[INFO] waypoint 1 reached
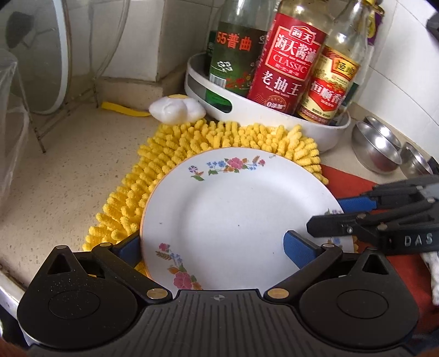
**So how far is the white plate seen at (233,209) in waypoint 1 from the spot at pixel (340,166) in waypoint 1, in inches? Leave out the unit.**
9

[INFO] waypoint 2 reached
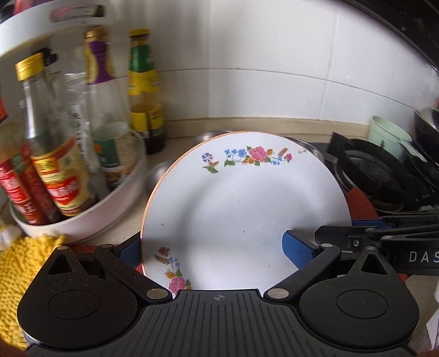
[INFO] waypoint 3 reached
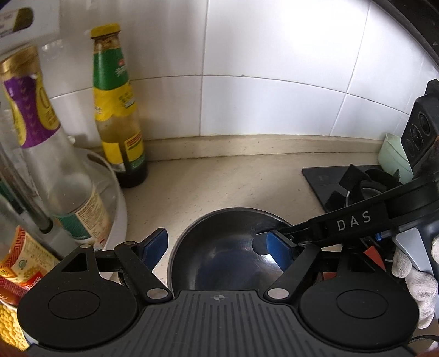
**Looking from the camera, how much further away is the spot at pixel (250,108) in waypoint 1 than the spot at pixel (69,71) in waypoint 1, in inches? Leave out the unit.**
3

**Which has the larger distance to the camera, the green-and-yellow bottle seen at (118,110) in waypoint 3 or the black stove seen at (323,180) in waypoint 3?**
black stove

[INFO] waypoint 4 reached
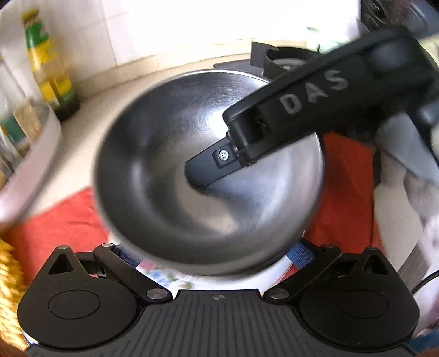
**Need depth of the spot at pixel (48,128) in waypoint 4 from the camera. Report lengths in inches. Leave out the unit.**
10

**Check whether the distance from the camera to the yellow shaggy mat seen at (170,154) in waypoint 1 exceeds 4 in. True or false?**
True.

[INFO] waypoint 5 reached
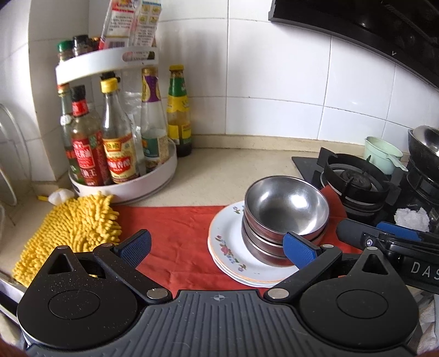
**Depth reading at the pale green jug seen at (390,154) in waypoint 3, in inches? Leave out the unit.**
16

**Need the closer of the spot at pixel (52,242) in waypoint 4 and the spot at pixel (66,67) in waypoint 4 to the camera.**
spot at pixel (52,242) in waypoint 4

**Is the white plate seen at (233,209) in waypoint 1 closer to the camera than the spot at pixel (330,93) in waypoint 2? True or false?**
True.

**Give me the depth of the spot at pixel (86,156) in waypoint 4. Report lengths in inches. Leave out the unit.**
10

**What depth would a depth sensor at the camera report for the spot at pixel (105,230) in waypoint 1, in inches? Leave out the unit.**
5

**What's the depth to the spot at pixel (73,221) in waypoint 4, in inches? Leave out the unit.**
7

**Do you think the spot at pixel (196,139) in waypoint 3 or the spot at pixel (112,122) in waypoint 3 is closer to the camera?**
spot at pixel (112,122) in waypoint 3

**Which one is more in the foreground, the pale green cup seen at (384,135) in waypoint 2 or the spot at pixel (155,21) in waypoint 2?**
spot at pixel (155,21) in waypoint 2

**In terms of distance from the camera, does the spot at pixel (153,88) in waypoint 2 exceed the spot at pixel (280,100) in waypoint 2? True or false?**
False.

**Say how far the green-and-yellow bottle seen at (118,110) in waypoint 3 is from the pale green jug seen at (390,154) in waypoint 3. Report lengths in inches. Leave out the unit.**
24

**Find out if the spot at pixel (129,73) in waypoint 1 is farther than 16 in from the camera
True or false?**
False.

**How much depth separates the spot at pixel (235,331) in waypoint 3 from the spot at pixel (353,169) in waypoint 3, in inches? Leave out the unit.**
11

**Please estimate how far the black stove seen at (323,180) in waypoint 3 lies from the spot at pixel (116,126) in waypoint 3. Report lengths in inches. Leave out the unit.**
16

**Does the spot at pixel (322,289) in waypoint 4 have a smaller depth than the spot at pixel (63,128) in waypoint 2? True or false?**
True.

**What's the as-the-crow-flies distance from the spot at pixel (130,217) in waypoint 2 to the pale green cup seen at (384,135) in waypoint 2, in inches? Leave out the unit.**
27

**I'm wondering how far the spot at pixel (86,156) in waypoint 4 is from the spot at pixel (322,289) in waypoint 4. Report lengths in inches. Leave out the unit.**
12

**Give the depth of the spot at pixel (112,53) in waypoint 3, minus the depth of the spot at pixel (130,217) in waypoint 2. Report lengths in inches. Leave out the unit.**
-4

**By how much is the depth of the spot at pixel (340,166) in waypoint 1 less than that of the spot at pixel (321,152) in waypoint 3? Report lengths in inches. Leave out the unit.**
7

